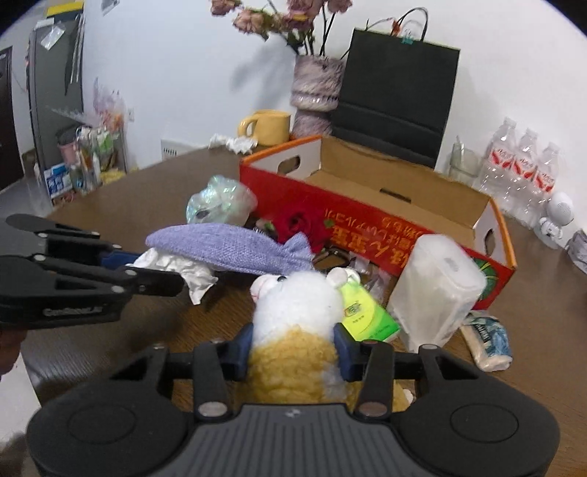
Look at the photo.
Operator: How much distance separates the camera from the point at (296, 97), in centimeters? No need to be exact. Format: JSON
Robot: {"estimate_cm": 60}
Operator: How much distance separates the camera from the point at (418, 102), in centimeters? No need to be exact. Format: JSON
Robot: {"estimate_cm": 46}
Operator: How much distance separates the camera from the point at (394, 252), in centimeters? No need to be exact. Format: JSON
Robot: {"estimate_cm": 27}
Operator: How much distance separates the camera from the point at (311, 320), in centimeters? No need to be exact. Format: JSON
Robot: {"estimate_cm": 12}
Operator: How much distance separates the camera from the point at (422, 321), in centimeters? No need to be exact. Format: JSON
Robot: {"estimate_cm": 20}
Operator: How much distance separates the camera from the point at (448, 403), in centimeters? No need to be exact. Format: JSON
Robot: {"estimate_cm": 5}
